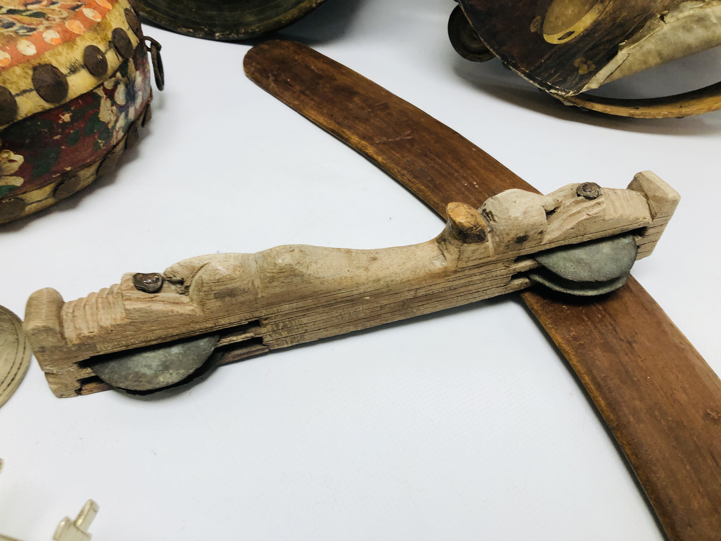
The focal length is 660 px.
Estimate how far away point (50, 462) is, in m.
0.299
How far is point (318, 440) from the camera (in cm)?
31.1
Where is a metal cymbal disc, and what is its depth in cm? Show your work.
Location: (154, 364)
Edge pixels: (98, 376), (215, 345)
Size in the image = sqrt((215 - 98)**2 + (376 - 345)**2) = 121 px
Real size ~ 5.5 cm
Depth = focal length * real size / size in the image = 660 * 5.5 / 121 = 30.0 cm
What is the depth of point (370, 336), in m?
0.345
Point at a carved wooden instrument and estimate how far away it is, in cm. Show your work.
Location: (332, 283)
Edge pixels: (34, 348), (676, 202)
Size in the image = sqrt((676 - 34)**2 + (348 - 202)**2) = 658 px
Real size ~ 30.7 cm
Depth = focal length * real size / size in the image = 660 * 30.7 / 658 = 30.8 cm
